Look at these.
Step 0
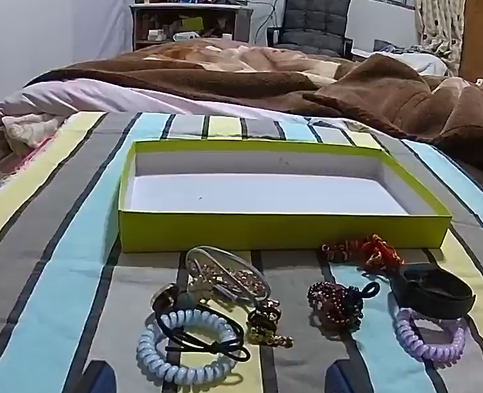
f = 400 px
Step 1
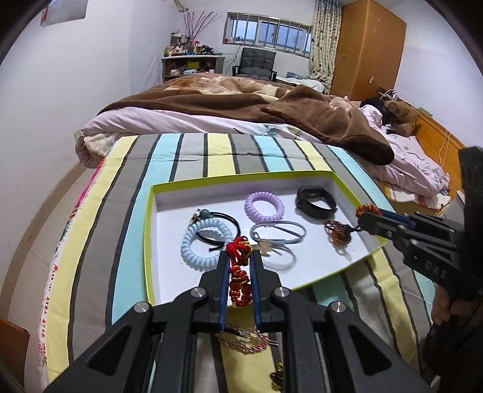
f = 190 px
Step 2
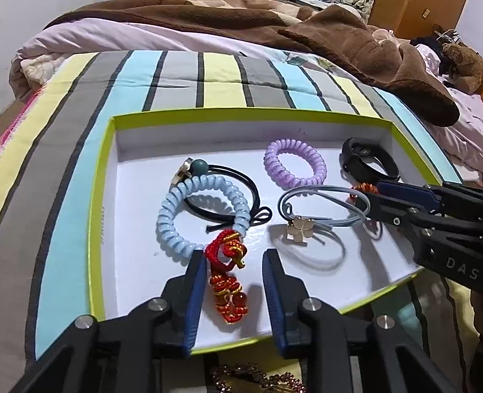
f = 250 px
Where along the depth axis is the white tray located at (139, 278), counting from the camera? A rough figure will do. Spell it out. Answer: twelve centimetres
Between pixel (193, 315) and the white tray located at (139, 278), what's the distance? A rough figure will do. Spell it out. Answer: six centimetres
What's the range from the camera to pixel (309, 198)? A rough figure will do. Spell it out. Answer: eighteen centimetres
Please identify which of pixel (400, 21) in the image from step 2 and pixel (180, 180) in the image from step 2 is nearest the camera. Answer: pixel (180, 180) in the image from step 2
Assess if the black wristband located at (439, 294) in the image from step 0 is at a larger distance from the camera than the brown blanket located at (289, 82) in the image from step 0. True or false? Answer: false
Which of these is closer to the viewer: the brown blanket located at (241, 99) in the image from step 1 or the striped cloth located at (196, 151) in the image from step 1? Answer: the striped cloth
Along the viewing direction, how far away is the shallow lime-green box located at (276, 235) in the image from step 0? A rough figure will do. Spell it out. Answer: twenty-nine centimetres
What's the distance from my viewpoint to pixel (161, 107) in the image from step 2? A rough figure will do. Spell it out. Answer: twenty-two centimetres
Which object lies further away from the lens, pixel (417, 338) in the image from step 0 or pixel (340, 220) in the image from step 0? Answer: pixel (340, 220) in the image from step 0
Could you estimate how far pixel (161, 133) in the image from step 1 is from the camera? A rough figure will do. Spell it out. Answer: forty-nine centimetres
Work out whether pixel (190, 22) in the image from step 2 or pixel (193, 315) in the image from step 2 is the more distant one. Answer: pixel (190, 22) in the image from step 2
